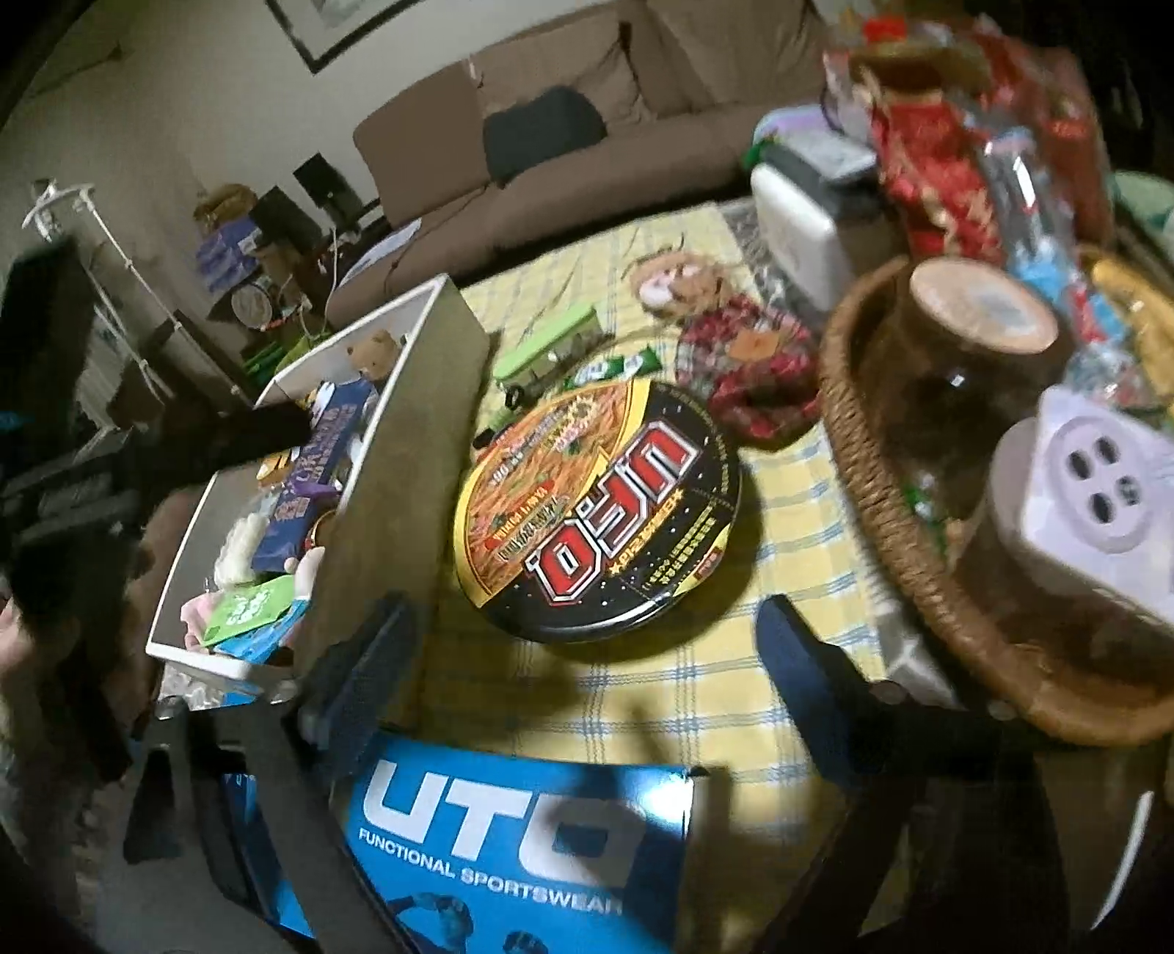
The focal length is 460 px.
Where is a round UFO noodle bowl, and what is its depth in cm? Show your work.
Location: (599, 505)
Edges: (472, 603), (716, 423)
Apparent size = sqrt((716 - 472)**2 + (603 - 423)**2) = 303 px
Physical size ~ 15.9 cm
Distance = focal length * physical size / apparent size = 460 * 15.9 / 303 = 24.1 cm
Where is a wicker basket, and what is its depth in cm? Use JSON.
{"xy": [902, 529], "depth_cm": 13.9}
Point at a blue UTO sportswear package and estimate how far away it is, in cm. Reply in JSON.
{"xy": [513, 843], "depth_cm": 13.5}
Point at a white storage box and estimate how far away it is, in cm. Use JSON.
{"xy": [400, 470], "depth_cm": 29.9}
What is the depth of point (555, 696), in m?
0.229
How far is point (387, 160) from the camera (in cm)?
129.2
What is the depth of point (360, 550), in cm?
24.5
